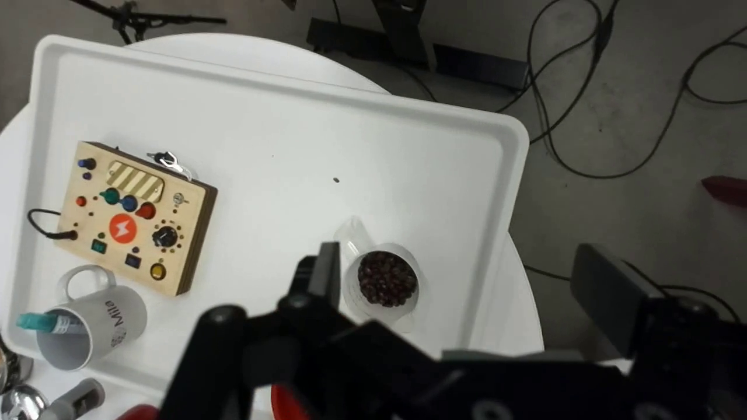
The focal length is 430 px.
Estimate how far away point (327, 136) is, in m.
0.533
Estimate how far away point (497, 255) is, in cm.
48.9
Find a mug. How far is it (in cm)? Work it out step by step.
Position in the image: (110, 312)
Opposite edges: (63, 275), (107, 354)
Apparent size = √((107 − 63)² + (354 − 275)²) = 90 px
Real size ≈ 12.1 cm
Distance from the camera = focal length × real size / apparent size = 430 × 12.1 / 90 = 57.8 cm
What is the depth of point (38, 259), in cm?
62.9
